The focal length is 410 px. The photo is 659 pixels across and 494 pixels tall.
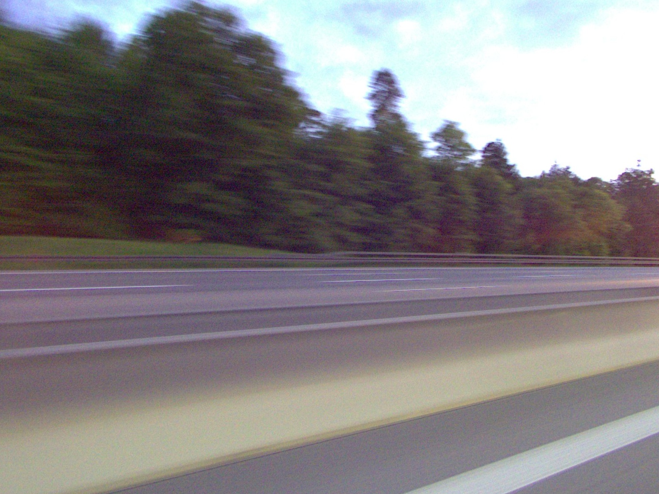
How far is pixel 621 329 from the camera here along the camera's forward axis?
17.5 feet

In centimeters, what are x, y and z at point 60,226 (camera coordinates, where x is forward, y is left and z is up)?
(3279, 2002, 148)

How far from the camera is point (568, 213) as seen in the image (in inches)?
2242

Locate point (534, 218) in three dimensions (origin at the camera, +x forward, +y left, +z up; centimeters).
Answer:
(6223, -3189, 432)

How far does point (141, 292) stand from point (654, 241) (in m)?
92.4

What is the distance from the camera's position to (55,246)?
2614 cm

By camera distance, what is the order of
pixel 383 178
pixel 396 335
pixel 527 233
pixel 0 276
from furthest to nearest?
pixel 527 233 → pixel 383 178 → pixel 0 276 → pixel 396 335

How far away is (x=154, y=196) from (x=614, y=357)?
3542cm

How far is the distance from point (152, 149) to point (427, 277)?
2284 cm

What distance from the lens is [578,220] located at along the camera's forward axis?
5803 cm

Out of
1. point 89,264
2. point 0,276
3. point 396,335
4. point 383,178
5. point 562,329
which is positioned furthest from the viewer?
point 383,178

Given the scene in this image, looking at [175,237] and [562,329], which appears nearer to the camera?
[562,329]

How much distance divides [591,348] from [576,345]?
0.26 m

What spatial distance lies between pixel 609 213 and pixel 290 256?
62988 millimetres

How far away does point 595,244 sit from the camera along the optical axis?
67891 millimetres

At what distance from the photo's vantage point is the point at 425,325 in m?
3.87

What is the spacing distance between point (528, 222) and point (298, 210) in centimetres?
4419

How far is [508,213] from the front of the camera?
5116 cm

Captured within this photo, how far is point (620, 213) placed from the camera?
220 ft

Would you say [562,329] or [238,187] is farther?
[238,187]

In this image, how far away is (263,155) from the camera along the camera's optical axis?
1465 inches

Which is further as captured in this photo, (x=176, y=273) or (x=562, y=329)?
(x=176, y=273)

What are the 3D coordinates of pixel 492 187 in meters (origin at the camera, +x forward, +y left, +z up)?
(52.48, -21.20, 7.43)
